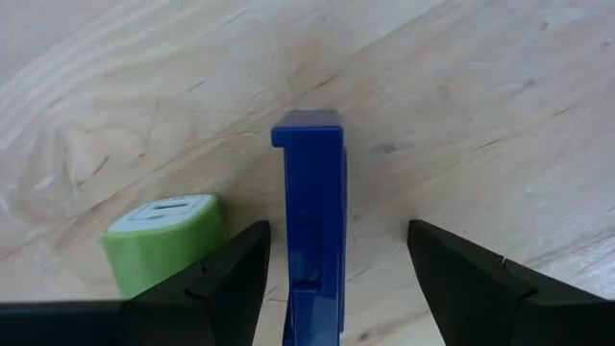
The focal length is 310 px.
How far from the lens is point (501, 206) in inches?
4.58

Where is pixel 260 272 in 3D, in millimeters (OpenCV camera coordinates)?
(-14, 28, 90)

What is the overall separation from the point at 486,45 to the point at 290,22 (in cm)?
6.3

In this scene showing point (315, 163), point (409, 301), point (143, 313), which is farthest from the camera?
point (409, 301)

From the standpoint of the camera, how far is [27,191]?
119mm

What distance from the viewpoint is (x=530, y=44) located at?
98 millimetres

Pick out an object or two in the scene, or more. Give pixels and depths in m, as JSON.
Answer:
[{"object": "bar", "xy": [312, 221], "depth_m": 0.080}, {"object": "adapter", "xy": [164, 239], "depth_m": 0.081}]

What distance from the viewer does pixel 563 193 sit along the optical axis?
0.114 m

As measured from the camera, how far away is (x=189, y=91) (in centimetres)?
10.6

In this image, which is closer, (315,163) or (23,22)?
(315,163)

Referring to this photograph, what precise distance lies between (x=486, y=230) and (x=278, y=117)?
0.090 metres

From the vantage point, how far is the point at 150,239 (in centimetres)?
8.1

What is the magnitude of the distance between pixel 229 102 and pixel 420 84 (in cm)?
6.5

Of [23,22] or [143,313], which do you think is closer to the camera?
[143,313]

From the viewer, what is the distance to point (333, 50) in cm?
10.0

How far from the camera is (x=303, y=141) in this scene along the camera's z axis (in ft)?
0.240

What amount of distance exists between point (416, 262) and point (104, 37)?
126 mm

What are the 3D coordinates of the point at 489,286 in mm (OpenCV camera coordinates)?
(38, 23, 65)
